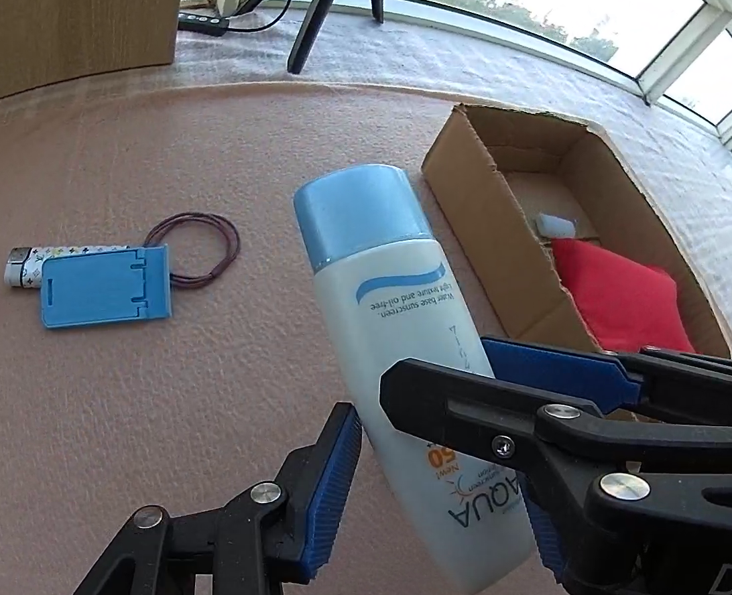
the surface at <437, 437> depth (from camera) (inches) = 3.6
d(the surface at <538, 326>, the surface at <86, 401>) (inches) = 9.6
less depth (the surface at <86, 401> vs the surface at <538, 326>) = surface at <86, 401>
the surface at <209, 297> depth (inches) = 8.2
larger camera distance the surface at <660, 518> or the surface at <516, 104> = surface at <516, 104>
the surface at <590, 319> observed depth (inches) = 9.0
